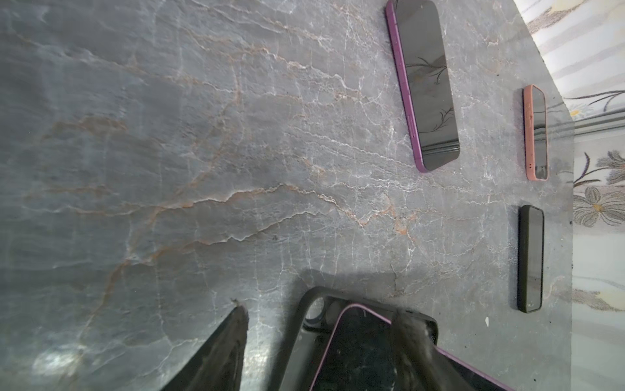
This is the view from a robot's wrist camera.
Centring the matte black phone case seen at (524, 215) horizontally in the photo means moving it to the left.
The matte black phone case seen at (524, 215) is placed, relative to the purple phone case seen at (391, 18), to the right in this shot.
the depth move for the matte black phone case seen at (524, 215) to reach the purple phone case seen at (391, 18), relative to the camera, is closer
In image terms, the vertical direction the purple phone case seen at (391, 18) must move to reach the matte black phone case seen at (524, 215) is down.
